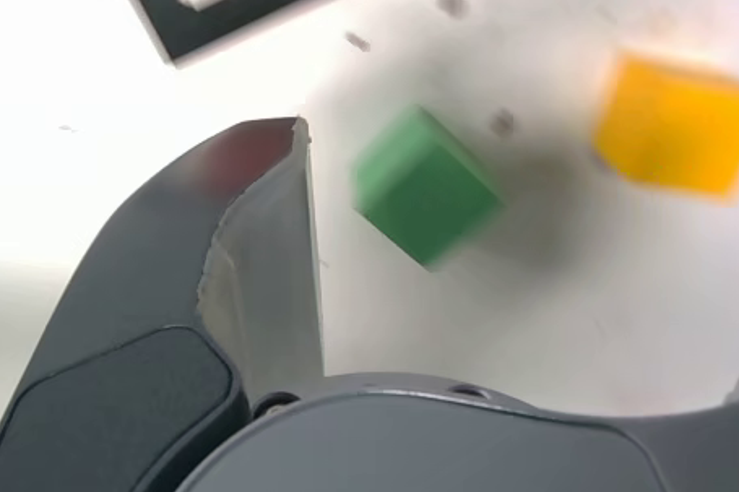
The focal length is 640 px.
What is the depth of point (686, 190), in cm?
23.1
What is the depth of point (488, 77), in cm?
25.6
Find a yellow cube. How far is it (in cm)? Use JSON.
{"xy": [682, 129], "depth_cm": 22.3}
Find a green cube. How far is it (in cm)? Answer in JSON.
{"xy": [426, 194], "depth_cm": 23.4}
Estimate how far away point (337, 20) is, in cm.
24.7
